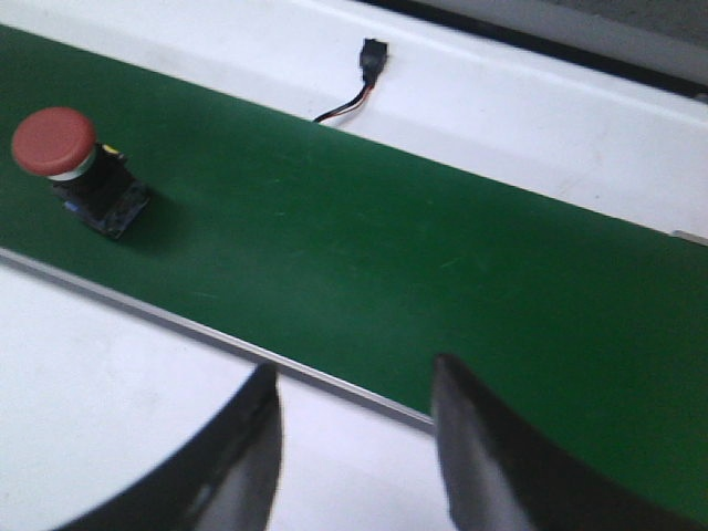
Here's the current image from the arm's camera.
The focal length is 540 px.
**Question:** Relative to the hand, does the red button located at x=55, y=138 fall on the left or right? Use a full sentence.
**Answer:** For alignment with the red button located at x=55, y=138, the direction of travel is left.

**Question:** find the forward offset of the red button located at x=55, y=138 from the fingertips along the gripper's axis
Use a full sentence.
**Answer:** The gripper's remaining advance to be level with the red button located at x=55, y=138 is 0.148m.

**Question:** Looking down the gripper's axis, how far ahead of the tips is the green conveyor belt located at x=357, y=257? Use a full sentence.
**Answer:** The approach depth from the fingertips to the green conveyor belt located at x=357, y=257 is about 0.195m.

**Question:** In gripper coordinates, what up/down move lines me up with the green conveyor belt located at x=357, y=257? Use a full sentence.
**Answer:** The up/down move of the end effector in its own frame that lines it up with the green conveyor belt located at x=357, y=257 is 0.042m down.

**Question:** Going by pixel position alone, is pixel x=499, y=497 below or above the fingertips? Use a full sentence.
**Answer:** Pixel x=499, y=497 appears below the fingertips in the photo.

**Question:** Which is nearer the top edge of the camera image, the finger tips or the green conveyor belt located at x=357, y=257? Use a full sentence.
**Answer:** The green conveyor belt located at x=357, y=257 is closer to the top edge than the finger tips.

